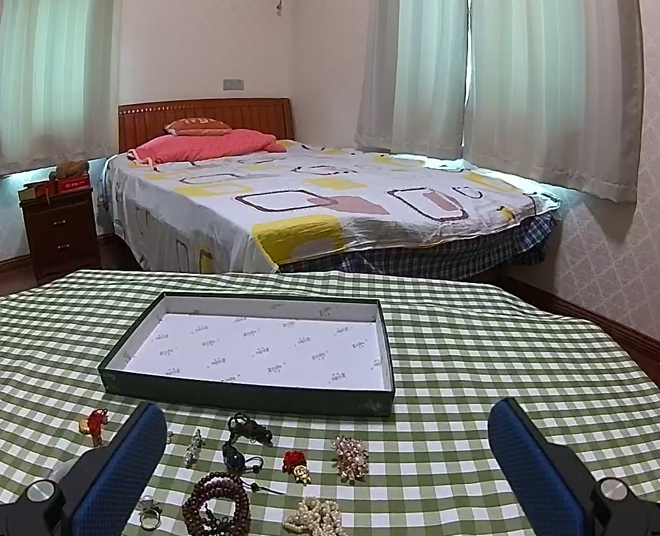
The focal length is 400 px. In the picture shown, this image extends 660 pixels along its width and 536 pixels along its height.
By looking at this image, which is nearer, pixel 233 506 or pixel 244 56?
pixel 233 506

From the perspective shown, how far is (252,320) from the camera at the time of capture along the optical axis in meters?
0.573

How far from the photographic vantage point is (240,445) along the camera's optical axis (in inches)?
13.69

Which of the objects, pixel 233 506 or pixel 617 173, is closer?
pixel 233 506

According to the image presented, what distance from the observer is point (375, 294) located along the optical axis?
716 mm

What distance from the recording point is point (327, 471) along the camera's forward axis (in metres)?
0.323

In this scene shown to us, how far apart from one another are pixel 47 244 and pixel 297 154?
5.234 ft

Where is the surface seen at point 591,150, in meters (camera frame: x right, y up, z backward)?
(1.085, 0.508, -1.348)

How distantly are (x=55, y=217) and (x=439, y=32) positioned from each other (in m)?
2.328

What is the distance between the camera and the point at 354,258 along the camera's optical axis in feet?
3.056

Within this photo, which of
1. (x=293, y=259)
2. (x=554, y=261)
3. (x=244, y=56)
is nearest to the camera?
(x=293, y=259)

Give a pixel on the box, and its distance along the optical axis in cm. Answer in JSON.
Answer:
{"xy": [251, 395], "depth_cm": 38.5}

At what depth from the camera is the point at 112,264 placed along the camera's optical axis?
215.9 cm

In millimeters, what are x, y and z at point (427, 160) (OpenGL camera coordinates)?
(533, 596, -2098)

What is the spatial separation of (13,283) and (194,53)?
198.6 cm

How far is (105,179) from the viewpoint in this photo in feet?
7.181

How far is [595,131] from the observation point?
130.7 centimetres

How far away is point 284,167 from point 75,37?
1756 millimetres
